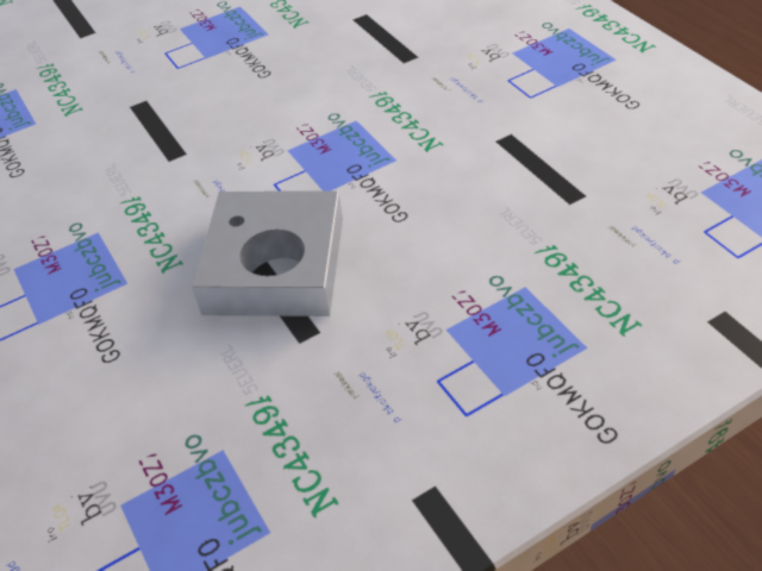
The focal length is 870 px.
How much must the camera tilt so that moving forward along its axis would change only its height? around 42°
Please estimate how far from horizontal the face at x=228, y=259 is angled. around 0°
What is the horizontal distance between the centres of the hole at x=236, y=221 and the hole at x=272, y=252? around 3.2cm
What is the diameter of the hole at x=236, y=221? around 0.8cm
